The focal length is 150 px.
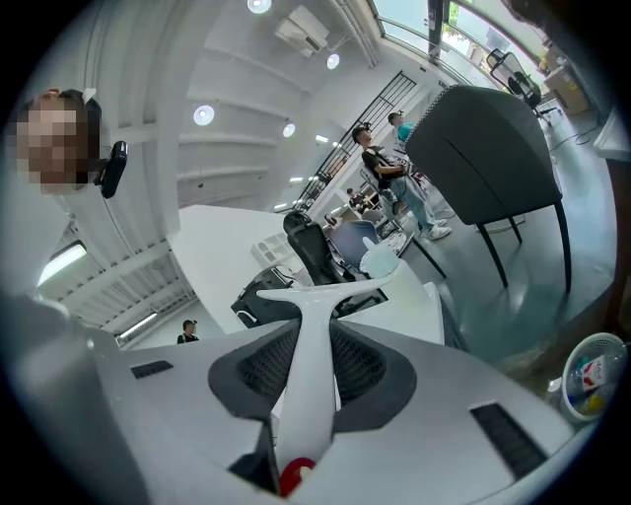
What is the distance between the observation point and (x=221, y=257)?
8.265ft

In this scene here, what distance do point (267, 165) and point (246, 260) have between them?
16.185 ft

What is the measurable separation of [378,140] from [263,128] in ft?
13.200

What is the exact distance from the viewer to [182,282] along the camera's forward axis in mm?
2860

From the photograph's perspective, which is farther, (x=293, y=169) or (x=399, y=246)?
(x=293, y=169)

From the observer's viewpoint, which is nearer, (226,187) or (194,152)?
(194,152)

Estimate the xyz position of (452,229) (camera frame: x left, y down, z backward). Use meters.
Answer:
(-1.427, -0.202, -1.241)

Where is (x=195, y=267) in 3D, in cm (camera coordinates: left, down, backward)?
(174.2, 27.9, -180.6)

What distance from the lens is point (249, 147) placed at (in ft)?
15.366

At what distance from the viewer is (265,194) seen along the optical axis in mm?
6846

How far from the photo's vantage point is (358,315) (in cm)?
49.4

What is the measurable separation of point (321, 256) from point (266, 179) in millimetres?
6491

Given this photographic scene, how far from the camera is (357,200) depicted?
3.560 metres

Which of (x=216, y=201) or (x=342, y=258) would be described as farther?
(x=216, y=201)

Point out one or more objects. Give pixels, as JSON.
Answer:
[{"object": "squeegee handle", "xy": [314, 345]}]

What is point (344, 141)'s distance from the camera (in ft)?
15.682

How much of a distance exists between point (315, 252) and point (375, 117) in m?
5.347

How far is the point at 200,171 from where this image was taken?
13.084 feet
